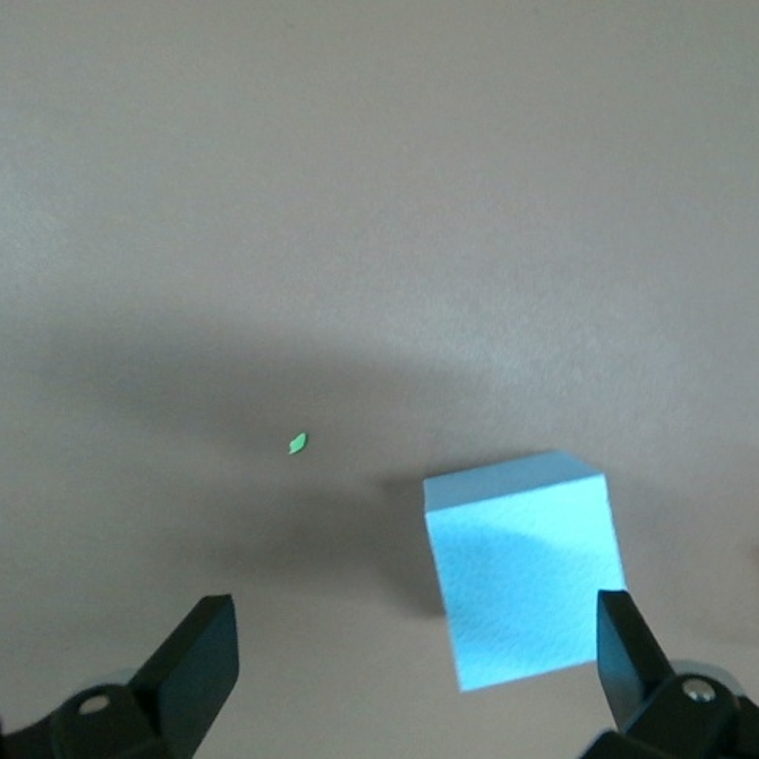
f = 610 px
Query: Please find the distance between the loose blue block seen at [525, 566] and the gripper's fingertips. Answer in a sentence.
Result: The loose blue block seen at [525, 566] is located 4.6 centimetres from the end effector's fingertips.
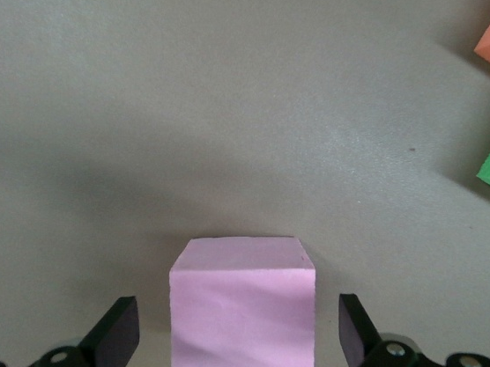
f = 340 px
Query: Please find the distance between the pink block seen at [243, 309] and the gripper's fingertips. Answer in a sentence.
Result: The pink block seen at [243, 309] is located 2.3 centimetres from the end effector's fingertips.
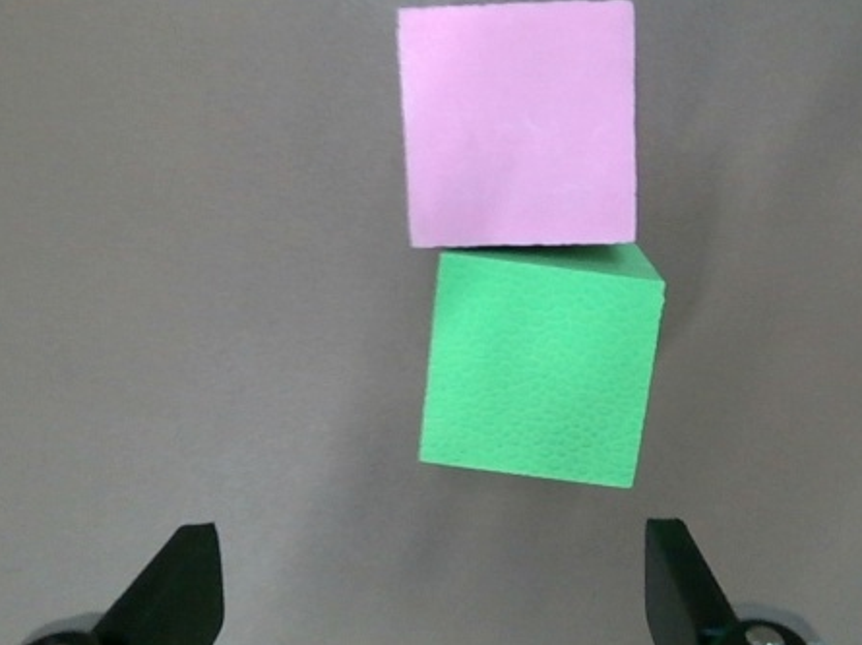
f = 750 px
Query: Please find the distance between the pink block seen at [518, 121] and the gripper's fingertips. Answer in a sentence.
Result: The pink block seen at [518, 121] is located 10.2 centimetres from the end effector's fingertips.
